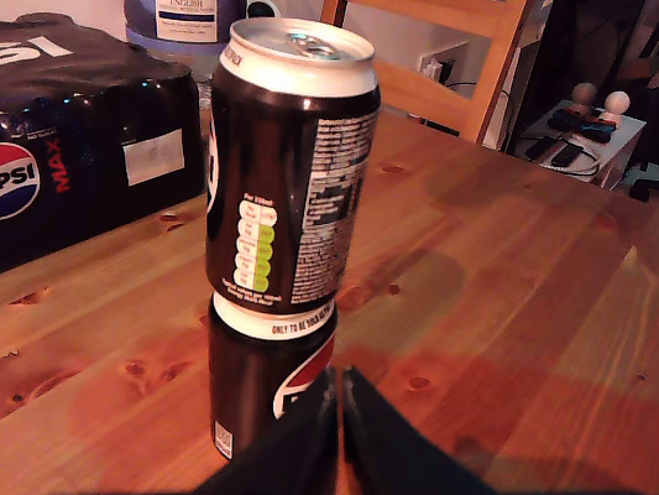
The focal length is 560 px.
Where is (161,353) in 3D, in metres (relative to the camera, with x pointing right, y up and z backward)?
(-0.114, -0.072, -0.377)

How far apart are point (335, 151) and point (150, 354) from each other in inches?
9.36

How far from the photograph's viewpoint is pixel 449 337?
42.4cm

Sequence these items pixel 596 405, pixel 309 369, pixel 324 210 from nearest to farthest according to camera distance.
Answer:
pixel 324 210 → pixel 309 369 → pixel 596 405

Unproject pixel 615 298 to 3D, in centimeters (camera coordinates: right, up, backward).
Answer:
(24.7, -4.5, -49.1)

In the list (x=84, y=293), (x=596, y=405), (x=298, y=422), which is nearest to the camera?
(x=298, y=422)

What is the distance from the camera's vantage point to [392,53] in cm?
133.3

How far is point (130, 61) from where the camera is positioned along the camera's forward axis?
508mm

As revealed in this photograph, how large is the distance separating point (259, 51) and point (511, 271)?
1.255 feet

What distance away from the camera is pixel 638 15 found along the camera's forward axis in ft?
8.517

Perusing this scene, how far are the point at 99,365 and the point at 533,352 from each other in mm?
308

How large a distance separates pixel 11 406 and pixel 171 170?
0.833 feet

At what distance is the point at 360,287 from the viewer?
1.515 ft

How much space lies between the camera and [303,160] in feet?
0.653

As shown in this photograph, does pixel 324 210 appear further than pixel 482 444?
No

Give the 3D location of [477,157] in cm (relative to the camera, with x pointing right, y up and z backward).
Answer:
(18.7, 11.3, -71.4)

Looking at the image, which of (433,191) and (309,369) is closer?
(309,369)

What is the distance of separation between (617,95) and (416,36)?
0.869 m

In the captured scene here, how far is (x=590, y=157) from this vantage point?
1.648 metres

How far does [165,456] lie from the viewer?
0.312 m

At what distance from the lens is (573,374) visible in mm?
406

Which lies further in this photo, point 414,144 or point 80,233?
point 414,144

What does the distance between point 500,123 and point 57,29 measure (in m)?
0.923
